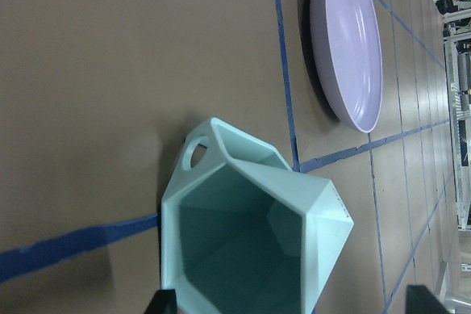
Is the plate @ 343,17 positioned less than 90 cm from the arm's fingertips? yes
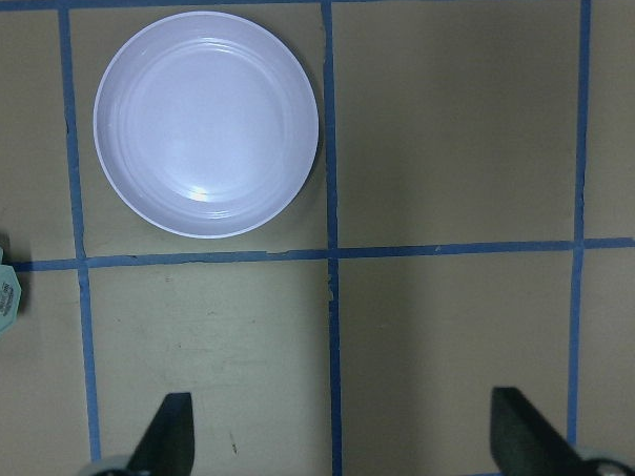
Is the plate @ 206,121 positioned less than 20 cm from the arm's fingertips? no
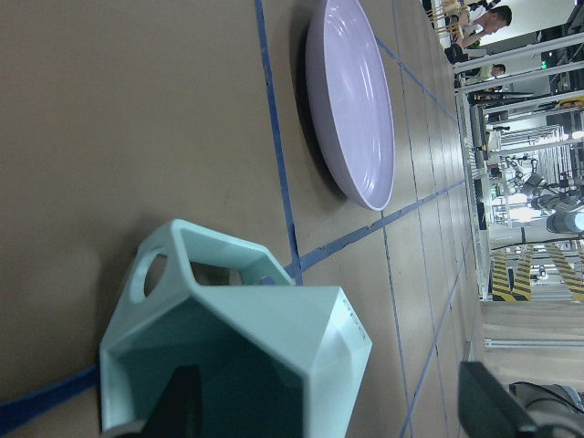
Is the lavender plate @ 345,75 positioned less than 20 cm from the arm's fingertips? no
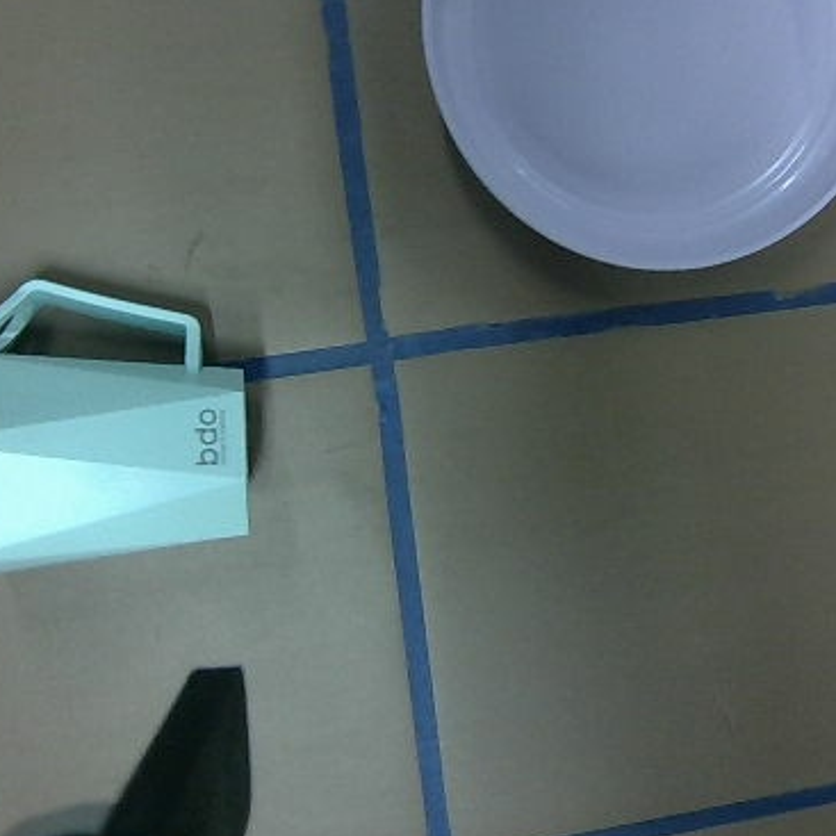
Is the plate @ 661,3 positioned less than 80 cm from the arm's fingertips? yes
